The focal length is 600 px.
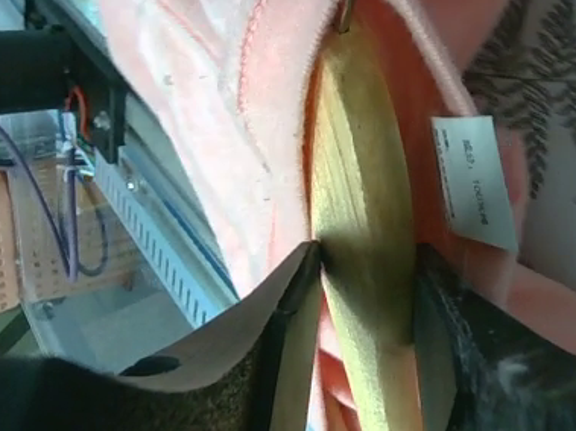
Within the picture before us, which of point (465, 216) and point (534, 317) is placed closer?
point (465, 216)

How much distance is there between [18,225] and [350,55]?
2.806 ft

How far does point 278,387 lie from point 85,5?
0.444 metres

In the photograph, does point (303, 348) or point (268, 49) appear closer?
point (303, 348)

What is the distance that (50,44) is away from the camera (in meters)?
0.467

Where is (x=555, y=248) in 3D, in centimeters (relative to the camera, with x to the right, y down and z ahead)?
(7.8, 1.0, 16.7)

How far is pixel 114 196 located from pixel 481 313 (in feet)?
1.408

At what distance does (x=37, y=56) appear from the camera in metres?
0.460

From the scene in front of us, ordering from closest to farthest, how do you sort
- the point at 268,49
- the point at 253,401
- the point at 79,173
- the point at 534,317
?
the point at 253,401 < the point at 268,49 < the point at 534,317 < the point at 79,173

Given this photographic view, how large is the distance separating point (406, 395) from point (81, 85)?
0.400 m

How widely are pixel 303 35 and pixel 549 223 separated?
9.5cm

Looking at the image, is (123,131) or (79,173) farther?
(79,173)

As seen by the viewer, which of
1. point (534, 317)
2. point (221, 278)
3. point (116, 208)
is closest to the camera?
point (534, 317)

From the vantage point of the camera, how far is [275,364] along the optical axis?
8.2 cm

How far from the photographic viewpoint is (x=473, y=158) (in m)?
0.113

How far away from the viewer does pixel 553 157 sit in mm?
161

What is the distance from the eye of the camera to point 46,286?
2.862 ft

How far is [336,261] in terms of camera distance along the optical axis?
139 millimetres

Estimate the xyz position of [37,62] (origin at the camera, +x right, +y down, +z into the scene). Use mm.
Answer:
(-184, -114, 460)

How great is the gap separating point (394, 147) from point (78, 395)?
0.299 ft

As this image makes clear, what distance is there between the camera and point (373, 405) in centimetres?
15.1

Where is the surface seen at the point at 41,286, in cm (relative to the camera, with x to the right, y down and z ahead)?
(-33.4, 9.5, 87.3)

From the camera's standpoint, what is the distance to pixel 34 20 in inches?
21.18
